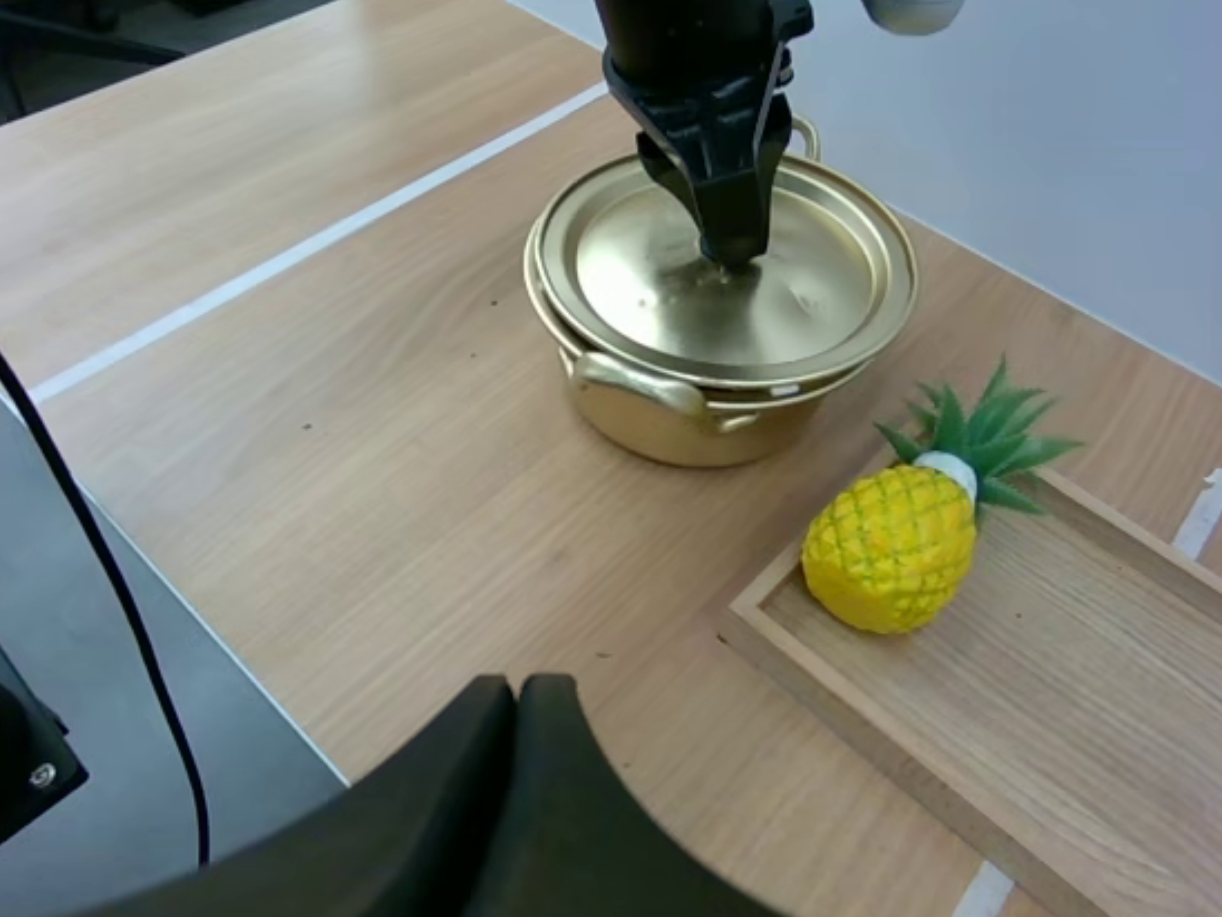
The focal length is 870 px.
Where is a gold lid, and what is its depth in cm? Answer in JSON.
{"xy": [823, 302], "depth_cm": 37.6}
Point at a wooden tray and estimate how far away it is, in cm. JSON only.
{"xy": [1107, 715], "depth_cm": 33.7}
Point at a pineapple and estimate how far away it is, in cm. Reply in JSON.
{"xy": [888, 552], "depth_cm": 31.0}
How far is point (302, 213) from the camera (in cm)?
49.8
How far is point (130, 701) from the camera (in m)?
1.039
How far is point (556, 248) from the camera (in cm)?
38.3
